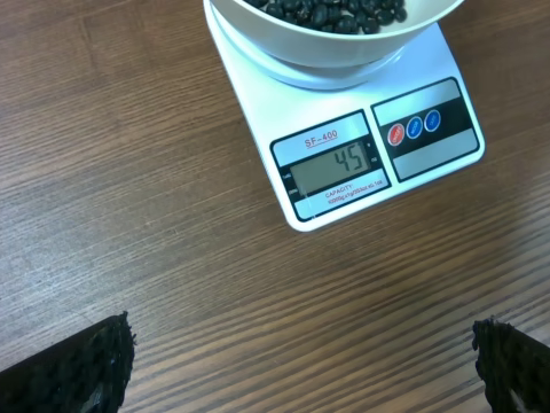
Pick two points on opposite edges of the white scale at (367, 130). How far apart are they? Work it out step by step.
Physical size: about 15.0 cm
Opposite edges: (247, 119), (445, 40)
Size in pixels = sqrt((445 - 247)^2 + (119 - 40)^2) = 213 px
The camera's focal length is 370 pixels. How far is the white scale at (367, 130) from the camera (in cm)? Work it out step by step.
Distance = focal length * physical size / size in pixels = 370 * 15.0 / 213 = 26.1 cm
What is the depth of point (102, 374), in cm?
8.3
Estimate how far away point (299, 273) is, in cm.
25.2
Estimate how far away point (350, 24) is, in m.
0.23
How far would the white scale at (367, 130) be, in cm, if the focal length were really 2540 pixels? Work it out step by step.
Distance = focal length * physical size / size in pixels = 2540 * 15.0 / 213 = 178.9 cm
